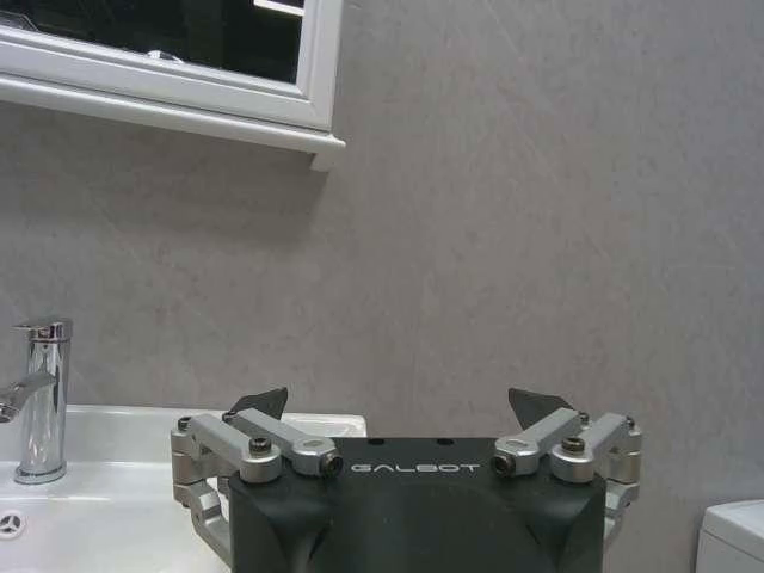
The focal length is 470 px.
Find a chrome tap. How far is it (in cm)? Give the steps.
Location: (38, 394)
Edges: (30, 484), (38, 319)
Apparent size = √((38 − 30)² + (484 − 319)²) = 165 px
Actual size ≈ 19.4 cm
Depth = focal length × actual size / apparent size = 470 × 19.4 / 165 = 55.3 cm
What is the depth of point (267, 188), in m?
0.681
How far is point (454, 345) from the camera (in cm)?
76.0
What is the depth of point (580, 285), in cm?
81.3
